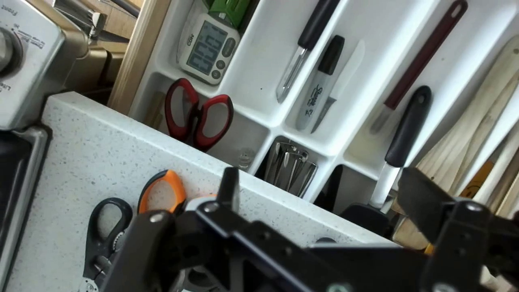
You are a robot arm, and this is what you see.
If a detector's box slid from the red-handled scissors near (198, 127) onto the slim knife near (351, 65) by mistake, did it slide right or left?
Right.
Suppose someone mistakenly exchanged the positions of the red-handled scissors near (198, 127) and the slim knife near (351, 65). Would the slim knife near (351, 65) end up on the left or right of the red-handled scissors near (198, 127) from this camera's view?
Left.
